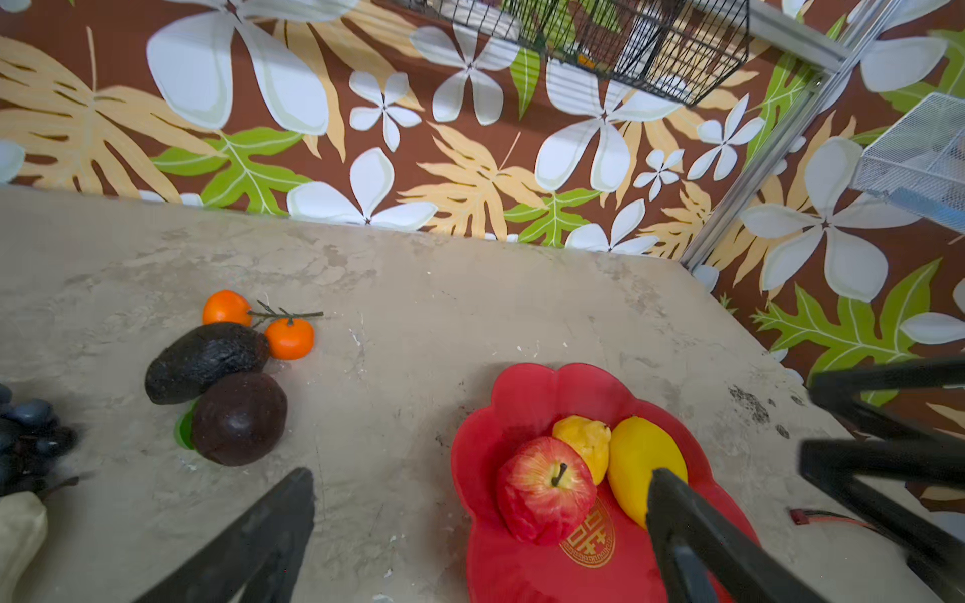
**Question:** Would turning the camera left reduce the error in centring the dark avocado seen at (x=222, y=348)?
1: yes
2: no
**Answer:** 1

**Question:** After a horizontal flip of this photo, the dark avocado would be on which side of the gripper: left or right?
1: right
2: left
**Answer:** 1

